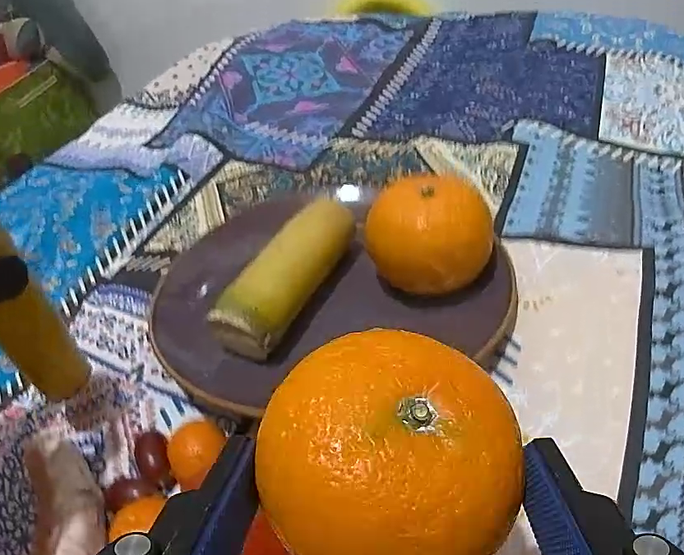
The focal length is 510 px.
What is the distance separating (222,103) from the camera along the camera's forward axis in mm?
451

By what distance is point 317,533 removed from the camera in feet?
0.302

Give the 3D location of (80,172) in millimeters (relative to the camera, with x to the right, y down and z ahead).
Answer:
(-258, -107, 448)

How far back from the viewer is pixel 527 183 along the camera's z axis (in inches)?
13.12

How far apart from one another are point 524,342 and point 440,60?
1.221 ft

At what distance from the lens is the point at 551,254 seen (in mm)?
273

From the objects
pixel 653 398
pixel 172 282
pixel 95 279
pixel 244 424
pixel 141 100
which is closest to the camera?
pixel 653 398

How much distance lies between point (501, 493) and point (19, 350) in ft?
0.645

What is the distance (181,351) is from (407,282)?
0.118m

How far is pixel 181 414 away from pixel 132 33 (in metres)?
1.506

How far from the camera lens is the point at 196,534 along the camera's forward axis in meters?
0.078

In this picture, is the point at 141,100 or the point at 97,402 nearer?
the point at 97,402

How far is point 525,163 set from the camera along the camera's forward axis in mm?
347

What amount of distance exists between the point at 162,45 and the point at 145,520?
1.529 meters

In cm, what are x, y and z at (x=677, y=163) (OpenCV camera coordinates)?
(25.6, -9.5, 32.6)

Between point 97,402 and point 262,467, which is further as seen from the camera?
point 97,402

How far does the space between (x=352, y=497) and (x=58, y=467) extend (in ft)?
0.579

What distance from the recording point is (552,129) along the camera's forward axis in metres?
0.368

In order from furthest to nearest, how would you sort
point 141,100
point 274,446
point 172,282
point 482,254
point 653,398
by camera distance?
point 141,100 > point 172,282 > point 482,254 > point 653,398 > point 274,446

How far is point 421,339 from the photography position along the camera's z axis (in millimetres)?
119

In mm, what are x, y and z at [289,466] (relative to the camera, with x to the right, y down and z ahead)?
(-11, 38, 98)

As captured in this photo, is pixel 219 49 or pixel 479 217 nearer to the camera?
pixel 479 217

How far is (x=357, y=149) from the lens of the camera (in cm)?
41.2
